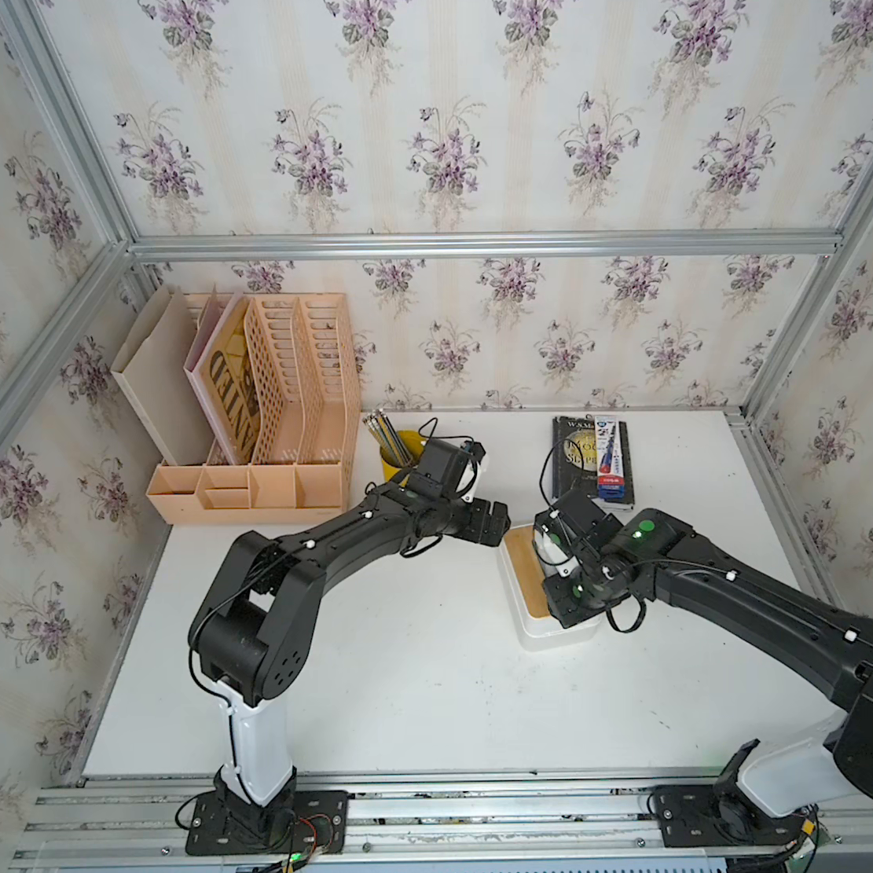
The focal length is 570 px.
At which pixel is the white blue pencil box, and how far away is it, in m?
(610, 436), 1.144 m
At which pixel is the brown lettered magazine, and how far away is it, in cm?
(227, 361), 95.4 cm
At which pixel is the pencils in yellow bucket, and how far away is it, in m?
(385, 435), 0.988 m
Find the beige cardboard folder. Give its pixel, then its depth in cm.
(149, 362), 87.3 cm
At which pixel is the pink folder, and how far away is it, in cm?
(217, 309), 103.7 cm
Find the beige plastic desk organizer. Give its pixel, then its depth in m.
(281, 371), 1.170 m
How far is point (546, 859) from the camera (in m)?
0.721
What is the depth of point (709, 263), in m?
1.034
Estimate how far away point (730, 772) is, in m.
0.664
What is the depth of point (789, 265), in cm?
103.0
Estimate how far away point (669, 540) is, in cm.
57.1
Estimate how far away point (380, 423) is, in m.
0.973
